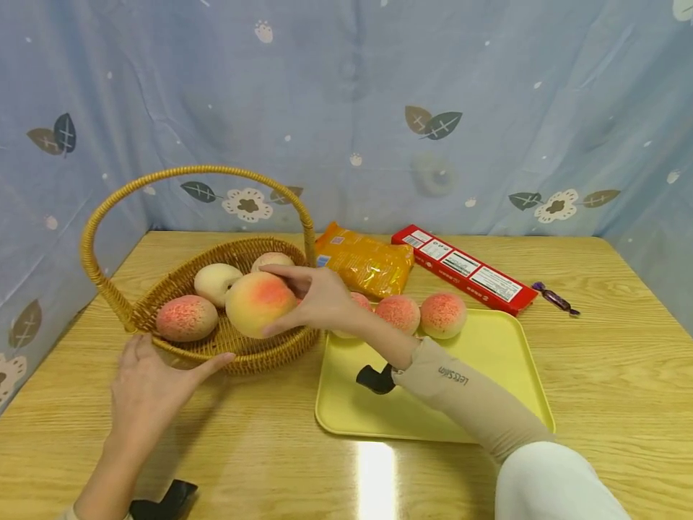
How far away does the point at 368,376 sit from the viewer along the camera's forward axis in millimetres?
390

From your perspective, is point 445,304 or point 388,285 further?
point 388,285

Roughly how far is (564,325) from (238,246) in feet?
1.85

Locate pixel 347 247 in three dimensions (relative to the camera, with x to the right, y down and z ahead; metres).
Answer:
(0.002, -0.027, 0.626)

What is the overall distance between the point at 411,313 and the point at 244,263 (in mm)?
314

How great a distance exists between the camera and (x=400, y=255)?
1.989 feet

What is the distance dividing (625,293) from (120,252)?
0.93 meters

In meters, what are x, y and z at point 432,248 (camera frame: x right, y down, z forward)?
(0.164, -0.024, 0.632)

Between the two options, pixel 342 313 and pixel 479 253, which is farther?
pixel 479 253

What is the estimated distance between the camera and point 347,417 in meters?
0.43

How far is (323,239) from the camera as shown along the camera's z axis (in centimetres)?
66.3

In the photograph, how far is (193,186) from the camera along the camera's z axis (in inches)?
25.04

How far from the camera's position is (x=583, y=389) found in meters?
0.46

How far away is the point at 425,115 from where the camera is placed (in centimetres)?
50.9

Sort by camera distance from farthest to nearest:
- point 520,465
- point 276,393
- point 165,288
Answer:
point 165,288
point 276,393
point 520,465

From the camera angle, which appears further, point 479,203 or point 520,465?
point 479,203

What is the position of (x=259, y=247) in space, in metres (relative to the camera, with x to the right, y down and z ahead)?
(-0.149, -0.024, 0.591)

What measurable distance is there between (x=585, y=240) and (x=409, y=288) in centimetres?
44.9

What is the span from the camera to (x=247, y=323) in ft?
1.19

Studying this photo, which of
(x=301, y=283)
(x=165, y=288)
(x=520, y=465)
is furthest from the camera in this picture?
(x=165, y=288)

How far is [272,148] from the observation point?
57.0 centimetres

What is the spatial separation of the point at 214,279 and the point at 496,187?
20.32 inches

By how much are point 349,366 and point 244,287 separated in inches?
8.08
